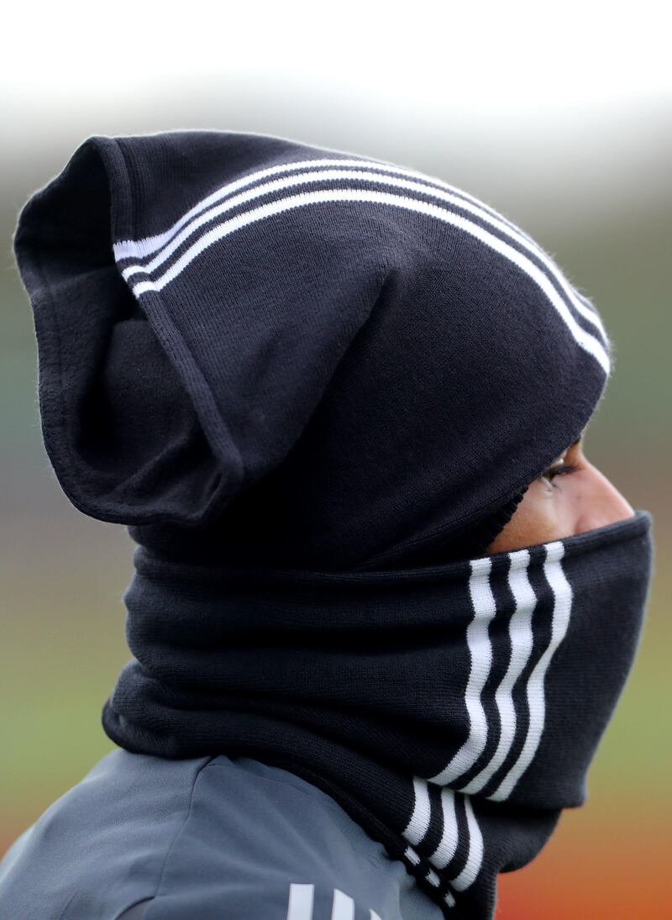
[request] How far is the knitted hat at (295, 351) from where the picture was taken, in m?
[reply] ~0.70 metres
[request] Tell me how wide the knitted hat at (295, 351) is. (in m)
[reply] ~0.26 metres
